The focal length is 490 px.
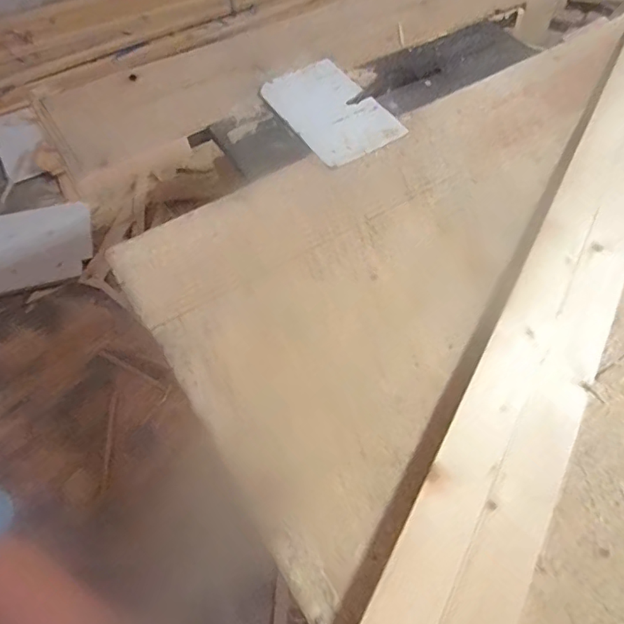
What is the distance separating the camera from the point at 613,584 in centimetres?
50.6

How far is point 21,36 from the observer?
7.529 feet

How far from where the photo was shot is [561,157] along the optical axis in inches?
31.73

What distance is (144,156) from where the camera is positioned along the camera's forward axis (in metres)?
0.842

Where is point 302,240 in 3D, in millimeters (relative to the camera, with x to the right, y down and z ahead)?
(-14, -106, 720)

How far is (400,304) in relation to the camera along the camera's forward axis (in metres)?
0.678

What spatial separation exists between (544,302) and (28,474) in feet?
4.582

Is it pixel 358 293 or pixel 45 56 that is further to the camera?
pixel 45 56

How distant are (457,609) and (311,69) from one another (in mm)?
865

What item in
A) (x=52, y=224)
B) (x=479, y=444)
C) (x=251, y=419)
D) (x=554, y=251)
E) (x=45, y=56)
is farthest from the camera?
(x=45, y=56)

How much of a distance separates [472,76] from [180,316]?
716 millimetres

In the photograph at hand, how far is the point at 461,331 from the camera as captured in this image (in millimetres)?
651

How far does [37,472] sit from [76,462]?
0.107 metres

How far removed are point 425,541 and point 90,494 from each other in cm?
115.4

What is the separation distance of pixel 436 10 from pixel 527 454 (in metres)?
0.933

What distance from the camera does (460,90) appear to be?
90.5 cm

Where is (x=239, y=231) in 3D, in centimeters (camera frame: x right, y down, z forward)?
(-10.8, -12.1, 73.2)

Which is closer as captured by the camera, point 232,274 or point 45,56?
point 232,274

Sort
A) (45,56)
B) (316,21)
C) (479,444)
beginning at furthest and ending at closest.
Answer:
(45,56)
(316,21)
(479,444)

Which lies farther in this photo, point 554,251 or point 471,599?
point 554,251

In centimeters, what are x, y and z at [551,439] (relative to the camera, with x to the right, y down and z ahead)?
(26.2, 13.9, 53.5)

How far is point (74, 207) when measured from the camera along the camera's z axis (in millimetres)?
1778

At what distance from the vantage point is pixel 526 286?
64.5cm
